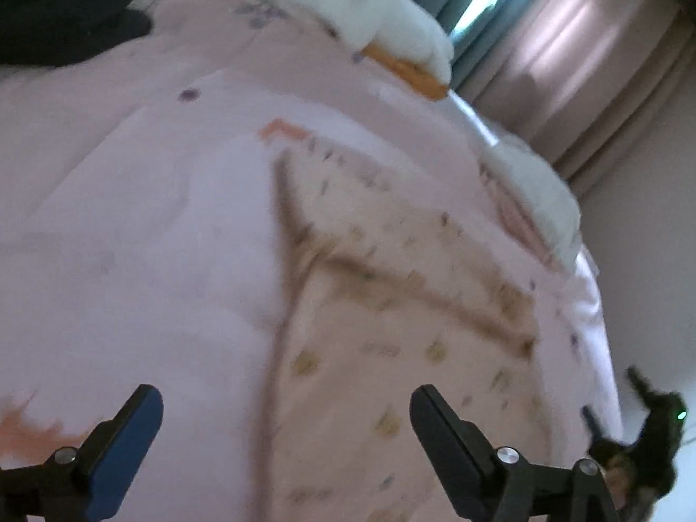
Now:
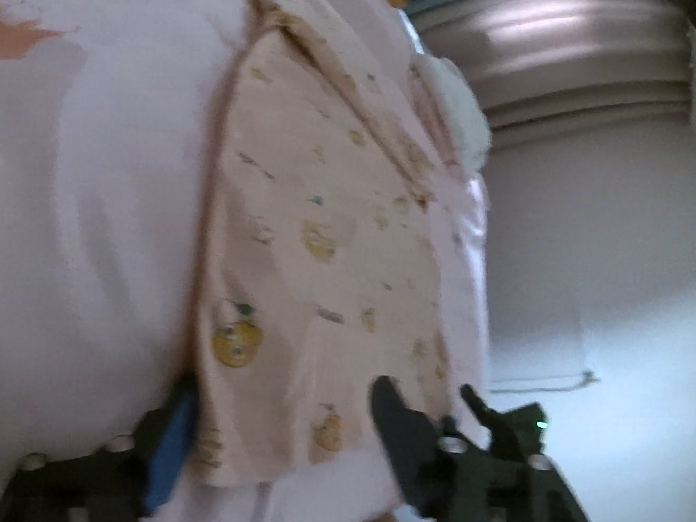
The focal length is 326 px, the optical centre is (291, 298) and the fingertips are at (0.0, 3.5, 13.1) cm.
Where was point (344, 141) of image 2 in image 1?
[421, 370]
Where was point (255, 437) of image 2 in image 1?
out of view
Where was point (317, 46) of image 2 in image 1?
[368, 260]
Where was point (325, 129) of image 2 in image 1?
[394, 377]
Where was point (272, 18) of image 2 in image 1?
[307, 255]
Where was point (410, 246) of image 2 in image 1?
[515, 421]
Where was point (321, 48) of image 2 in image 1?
[373, 261]
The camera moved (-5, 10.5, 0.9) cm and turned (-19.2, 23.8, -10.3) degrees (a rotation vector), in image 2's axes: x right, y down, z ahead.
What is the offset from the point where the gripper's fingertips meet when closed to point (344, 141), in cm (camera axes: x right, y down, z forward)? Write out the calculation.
In image 1: (421, 370)
Lens distortion: too large to triangulate
Depth by eye ≈ 23.6 cm
Right of the camera ≈ 4.2 cm
Down from the camera ≈ -12.5 cm
From the fingertips = (right, down, depth) - fingertips = (4.2, -12.5, 23.6) - (0.0, 3.5, 13.1) = (4.2, -16.0, 10.5) cm
Would closing now pinch that exact spot? no
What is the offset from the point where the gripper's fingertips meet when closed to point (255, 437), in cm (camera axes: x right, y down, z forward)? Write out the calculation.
In image 1: out of view, so can't triangulate
Depth by eye ≈ 11.3 cm
Right of the camera ≈ -1.3 cm
Down from the camera ≈ 5.2 cm
From the fingertips = (right, down, depth) - fingertips = (-1.3, 5.2, 11.3) - (0.0, 3.5, 13.1) = (-1.3, 1.7, -1.8) cm
Would closing now pinch that exact spot? maybe
